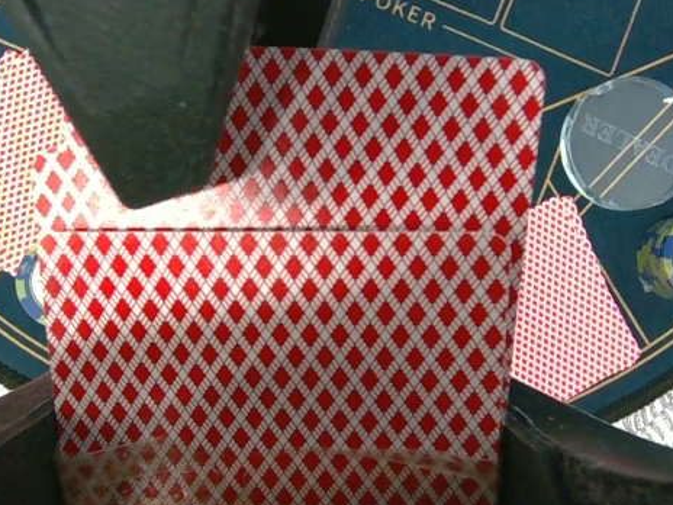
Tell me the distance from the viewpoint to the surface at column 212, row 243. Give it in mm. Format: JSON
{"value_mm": 84}
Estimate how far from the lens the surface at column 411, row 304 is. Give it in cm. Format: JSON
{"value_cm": 8.6}
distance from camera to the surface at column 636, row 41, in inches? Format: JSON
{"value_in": 12.6}
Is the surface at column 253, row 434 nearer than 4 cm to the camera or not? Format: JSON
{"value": false}
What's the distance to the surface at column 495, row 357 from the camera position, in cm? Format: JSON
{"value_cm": 8.7}
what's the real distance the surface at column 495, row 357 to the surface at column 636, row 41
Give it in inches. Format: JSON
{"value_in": 11.3}
